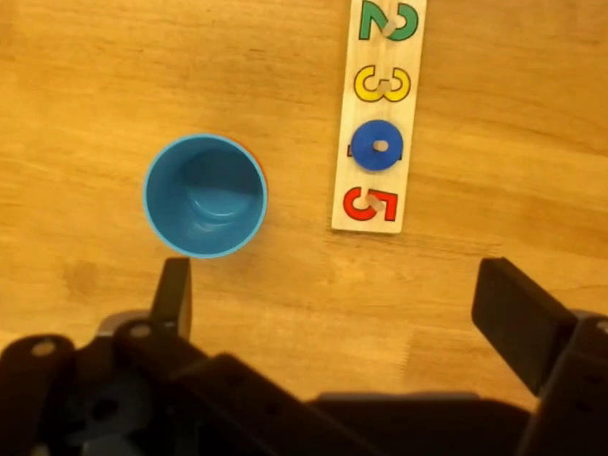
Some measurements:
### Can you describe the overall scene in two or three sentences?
A camera looks down past black gripper fingers at a wooden surface. A round, open cup stands on the left, and a narrow pegged board with painted numbers lies near the top of the view. One of the board's pegs has a disc on it.

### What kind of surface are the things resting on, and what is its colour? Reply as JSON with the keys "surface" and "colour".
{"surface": "wood", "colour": "golden brown"}

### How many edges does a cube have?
12 edges

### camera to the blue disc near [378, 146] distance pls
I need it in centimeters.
38.8 centimetres or so.

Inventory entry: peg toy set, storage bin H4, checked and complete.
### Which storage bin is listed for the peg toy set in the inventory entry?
Bin H4

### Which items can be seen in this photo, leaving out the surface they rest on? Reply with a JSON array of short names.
["cup", "wooden number board with pegs", "disc on a peg", "black gripper"]

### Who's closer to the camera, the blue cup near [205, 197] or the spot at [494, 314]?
That would be the spot at [494, 314].

